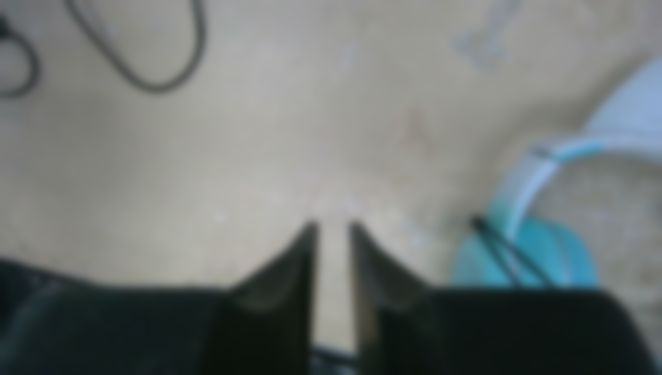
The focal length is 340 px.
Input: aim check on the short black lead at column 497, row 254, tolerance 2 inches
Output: nope
